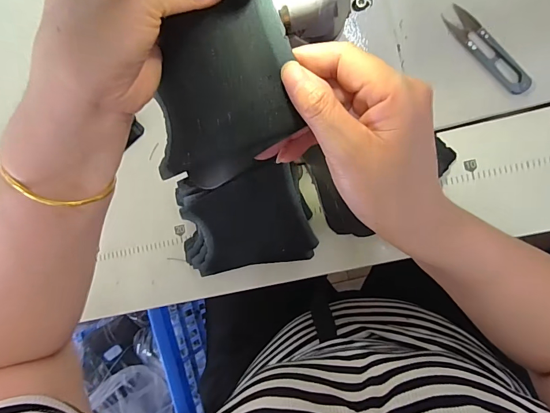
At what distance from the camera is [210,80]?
214mm

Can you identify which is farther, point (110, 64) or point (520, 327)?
point (520, 327)

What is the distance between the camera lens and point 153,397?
78.5cm

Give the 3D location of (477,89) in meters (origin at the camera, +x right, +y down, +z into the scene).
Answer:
(0.190, -0.111, 0.345)

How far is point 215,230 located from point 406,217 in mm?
225

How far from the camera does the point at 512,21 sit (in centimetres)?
34.0

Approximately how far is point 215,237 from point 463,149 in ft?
0.840

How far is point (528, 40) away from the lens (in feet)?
1.110

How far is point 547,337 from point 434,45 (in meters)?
0.268

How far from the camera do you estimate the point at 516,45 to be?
341 millimetres

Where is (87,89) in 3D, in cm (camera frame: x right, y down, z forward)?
(-8.7, -5.5, 18.1)

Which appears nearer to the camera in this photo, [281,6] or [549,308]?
[281,6]

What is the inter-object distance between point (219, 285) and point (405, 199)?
25.9cm

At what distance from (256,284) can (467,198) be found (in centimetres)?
22.8

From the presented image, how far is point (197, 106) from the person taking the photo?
22.2 centimetres

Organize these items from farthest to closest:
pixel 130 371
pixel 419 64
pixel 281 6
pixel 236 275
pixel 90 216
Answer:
pixel 130 371, pixel 236 275, pixel 419 64, pixel 90 216, pixel 281 6

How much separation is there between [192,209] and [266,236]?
0.081 meters

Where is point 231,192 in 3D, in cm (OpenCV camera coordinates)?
(-4.3, -1.4, 37.7)

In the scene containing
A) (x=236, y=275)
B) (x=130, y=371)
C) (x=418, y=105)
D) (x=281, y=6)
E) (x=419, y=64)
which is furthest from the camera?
(x=130, y=371)

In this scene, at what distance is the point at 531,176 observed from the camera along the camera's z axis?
34.2 cm

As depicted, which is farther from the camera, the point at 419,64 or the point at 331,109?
the point at 419,64

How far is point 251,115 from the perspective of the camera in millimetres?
212

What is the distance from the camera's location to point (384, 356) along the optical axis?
263mm
